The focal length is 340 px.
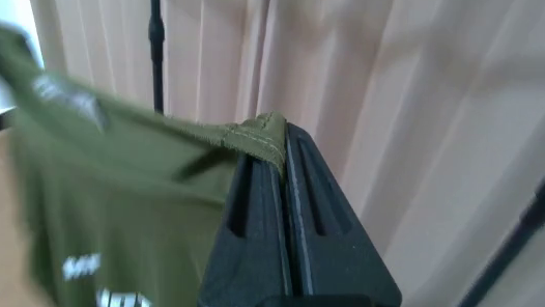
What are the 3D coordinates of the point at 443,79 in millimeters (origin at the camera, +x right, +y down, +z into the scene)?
(327, -142, 663)

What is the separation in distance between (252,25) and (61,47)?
2.493ft

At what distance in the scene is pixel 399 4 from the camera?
645mm

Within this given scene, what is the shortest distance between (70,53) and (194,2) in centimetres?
60.2

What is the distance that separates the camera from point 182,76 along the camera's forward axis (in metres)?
0.91

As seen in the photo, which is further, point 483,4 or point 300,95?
point 300,95

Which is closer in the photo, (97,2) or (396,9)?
(396,9)

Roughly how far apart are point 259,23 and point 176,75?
0.31m

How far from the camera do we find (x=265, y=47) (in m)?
0.78

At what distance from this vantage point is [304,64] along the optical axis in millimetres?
780

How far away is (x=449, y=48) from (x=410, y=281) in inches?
26.19

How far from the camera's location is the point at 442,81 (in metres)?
0.67

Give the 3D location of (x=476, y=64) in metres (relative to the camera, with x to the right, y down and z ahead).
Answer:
(0.374, -0.164, 0.638)

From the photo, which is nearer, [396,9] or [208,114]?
[396,9]

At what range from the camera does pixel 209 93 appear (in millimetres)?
927

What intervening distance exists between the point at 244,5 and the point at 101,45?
52.8cm

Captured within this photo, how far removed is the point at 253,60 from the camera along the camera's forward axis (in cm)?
79.6

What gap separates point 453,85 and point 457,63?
0.04 meters

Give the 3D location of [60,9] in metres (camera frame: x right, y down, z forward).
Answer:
(-0.673, -0.456, 1.012)

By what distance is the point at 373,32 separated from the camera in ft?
2.27

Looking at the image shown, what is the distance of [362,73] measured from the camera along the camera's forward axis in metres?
0.74
